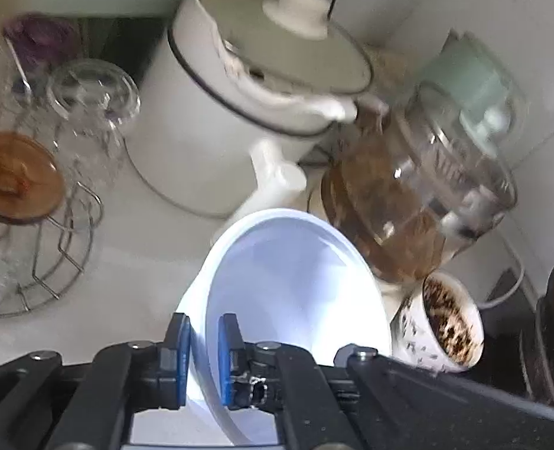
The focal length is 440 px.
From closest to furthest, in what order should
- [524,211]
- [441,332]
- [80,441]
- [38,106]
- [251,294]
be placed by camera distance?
[80,441] < [251,294] < [38,106] < [441,332] < [524,211]

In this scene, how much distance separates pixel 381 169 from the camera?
0.39 metres

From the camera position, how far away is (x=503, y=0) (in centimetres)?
75.6

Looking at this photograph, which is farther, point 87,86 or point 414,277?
point 414,277

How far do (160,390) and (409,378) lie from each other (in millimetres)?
58

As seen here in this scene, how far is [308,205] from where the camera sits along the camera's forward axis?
1.552ft

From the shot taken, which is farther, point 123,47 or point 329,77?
point 123,47

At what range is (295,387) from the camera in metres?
0.09

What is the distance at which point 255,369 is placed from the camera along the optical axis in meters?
0.11

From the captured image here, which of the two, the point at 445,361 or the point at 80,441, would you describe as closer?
the point at 80,441

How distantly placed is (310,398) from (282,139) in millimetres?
283

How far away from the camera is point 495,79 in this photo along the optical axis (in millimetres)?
622

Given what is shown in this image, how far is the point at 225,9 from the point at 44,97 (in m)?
0.15

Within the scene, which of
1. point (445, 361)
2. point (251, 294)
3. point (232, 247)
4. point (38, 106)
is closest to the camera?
point (232, 247)

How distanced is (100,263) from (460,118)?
340 millimetres

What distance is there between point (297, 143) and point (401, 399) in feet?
0.97

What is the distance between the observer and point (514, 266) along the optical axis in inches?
32.64

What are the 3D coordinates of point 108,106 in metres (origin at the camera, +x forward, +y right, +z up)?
(0.260, -0.105, 0.076)

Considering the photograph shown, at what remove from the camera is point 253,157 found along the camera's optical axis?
35.1 centimetres

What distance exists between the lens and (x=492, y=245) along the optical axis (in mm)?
818

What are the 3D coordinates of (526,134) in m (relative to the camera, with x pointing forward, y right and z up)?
(0.812, 0.531, 0.182)

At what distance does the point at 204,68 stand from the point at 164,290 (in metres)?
0.18

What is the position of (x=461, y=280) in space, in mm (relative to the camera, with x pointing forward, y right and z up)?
(665, 299, -88)
